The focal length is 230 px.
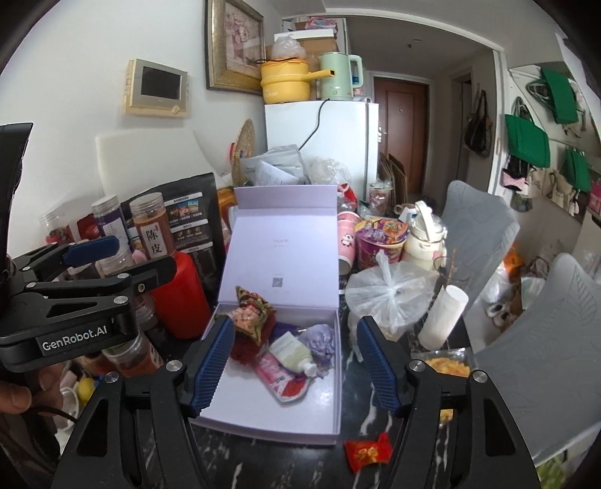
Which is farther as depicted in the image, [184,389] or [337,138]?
[337,138]

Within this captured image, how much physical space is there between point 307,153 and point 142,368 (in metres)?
0.98

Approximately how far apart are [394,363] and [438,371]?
0.893 feet

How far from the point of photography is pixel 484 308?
4.227 ft

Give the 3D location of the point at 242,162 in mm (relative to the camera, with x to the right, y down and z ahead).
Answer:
(-161, -285, 649)

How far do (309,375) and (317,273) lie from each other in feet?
0.60

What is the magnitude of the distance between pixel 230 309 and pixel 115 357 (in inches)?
9.20

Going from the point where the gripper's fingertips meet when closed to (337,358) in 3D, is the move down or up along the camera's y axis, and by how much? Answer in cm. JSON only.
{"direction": "down", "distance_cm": 11.8}

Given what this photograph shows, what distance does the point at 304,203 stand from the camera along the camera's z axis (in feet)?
1.62

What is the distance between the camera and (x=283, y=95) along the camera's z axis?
2.714ft

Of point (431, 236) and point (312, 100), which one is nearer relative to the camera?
point (431, 236)

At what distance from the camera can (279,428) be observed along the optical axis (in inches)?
10.36

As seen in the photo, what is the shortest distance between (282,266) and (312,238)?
83mm

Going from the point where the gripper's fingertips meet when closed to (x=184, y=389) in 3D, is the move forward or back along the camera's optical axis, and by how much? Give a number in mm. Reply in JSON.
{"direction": "back", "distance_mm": 55}

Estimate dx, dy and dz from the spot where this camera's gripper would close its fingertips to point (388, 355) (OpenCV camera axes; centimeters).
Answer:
(4.1, 0.8, -3.7)

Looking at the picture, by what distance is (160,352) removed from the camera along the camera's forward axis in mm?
368

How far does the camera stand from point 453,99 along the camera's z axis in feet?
6.31

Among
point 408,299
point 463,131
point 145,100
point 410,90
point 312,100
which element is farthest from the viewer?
point 410,90

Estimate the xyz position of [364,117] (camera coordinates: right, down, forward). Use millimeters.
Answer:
(297, -598, 832)

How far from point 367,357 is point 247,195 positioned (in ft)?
1.48

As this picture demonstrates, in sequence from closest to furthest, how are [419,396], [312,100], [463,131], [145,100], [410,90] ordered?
[419,396] → [145,100] → [312,100] → [463,131] → [410,90]

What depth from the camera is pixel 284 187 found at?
47.3cm

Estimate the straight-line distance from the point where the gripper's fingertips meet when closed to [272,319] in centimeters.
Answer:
26.6

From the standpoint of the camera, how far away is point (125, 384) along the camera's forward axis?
0.07 meters

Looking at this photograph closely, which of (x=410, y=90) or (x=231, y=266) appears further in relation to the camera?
(x=410, y=90)

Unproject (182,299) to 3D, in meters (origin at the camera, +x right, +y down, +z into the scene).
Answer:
(-0.196, 0.074, 0.362)

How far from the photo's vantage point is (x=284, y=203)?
501 millimetres
